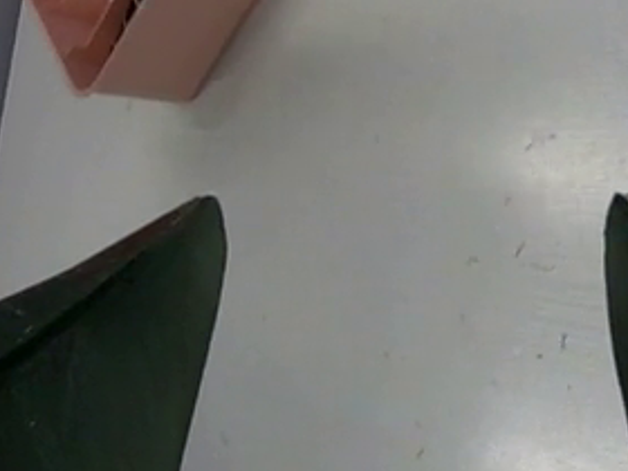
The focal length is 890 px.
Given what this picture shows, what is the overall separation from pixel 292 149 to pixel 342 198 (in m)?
0.059

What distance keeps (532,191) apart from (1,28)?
0.669 m

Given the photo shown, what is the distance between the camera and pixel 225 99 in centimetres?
64.6

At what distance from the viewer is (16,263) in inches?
33.18

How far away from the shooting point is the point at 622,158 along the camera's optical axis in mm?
415

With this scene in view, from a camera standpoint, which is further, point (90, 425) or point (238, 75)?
point (238, 75)

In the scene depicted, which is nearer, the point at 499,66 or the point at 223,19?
the point at 499,66

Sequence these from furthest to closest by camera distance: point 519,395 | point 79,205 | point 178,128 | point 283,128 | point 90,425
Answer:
point 79,205
point 178,128
point 283,128
point 519,395
point 90,425

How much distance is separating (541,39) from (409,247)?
0.464 feet

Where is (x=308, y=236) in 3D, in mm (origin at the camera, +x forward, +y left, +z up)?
(572, 3, 1)

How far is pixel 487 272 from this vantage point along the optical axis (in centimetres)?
46.9

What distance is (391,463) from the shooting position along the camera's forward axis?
19.99 inches

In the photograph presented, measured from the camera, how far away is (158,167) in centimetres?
69.8

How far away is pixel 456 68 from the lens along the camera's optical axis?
1.619 feet

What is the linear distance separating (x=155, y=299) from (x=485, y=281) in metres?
0.366

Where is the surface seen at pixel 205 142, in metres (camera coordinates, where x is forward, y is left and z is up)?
(0.658, 0.078, 0.069)

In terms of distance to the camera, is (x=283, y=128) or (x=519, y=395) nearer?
(x=519, y=395)

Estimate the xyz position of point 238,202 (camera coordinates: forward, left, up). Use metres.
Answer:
(0.625, 0.050, 0.024)

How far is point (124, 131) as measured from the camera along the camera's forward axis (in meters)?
0.737

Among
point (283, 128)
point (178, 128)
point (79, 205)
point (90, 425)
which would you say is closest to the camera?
point (90, 425)

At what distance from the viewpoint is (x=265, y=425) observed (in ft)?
1.922

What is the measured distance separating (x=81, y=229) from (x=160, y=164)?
114mm

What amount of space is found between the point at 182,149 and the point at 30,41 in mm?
291
